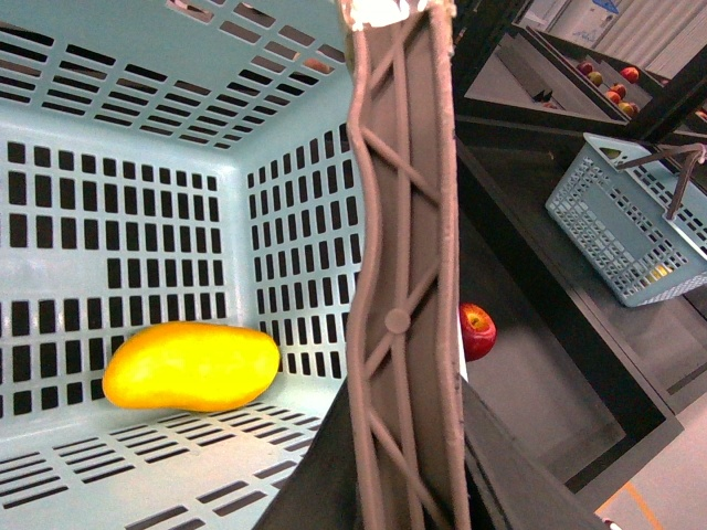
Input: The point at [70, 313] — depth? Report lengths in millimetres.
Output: 274mm
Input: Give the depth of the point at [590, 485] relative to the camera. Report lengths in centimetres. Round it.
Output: 55cm
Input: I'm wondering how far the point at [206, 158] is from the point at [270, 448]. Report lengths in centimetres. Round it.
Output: 22cm
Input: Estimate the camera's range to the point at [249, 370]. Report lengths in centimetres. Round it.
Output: 28cm
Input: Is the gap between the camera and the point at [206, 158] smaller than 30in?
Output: yes
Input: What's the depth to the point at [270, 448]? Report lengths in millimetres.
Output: 238mm
